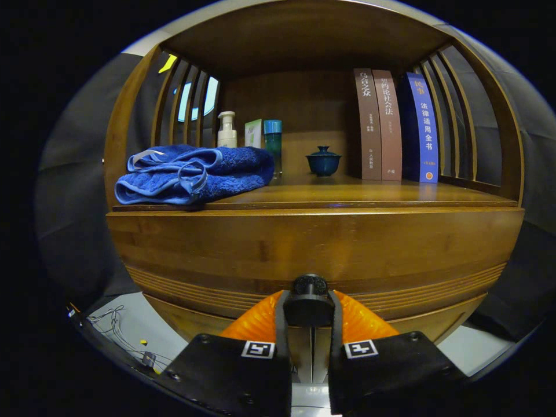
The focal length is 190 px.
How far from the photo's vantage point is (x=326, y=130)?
0.424m

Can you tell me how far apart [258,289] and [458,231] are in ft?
0.591

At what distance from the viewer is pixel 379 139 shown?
10.61 inches

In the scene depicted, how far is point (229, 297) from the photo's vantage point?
15.2 centimetres

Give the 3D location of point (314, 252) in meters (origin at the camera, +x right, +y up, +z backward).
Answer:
(0.025, -0.037, -0.131)

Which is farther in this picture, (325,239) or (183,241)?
(183,241)

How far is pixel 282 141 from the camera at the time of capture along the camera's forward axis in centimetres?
45.2

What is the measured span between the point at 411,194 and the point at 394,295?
107mm

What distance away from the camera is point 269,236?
0.135m

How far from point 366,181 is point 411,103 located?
0.205m

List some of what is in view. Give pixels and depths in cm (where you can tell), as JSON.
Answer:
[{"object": "dark round drawer knob", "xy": [310, 285]}, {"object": "teal tumbler-shaped container", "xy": [273, 142], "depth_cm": 36.1}, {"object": "small dark blue lidded teacup", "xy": [324, 161], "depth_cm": 34.0}, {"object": "white pump bottle", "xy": [227, 131], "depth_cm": 37.0}, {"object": "countertop", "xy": [376, 194]}, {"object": "folded blue towel", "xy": [193, 172], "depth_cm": 16.5}]

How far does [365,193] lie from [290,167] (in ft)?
1.057

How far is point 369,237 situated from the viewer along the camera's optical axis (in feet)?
0.398

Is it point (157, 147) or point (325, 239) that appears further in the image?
point (157, 147)

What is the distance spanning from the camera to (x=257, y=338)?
73mm

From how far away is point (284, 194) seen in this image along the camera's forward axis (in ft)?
0.569

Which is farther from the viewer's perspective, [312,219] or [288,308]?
[312,219]

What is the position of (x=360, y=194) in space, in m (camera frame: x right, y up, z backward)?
(0.072, 0.014, -0.156)
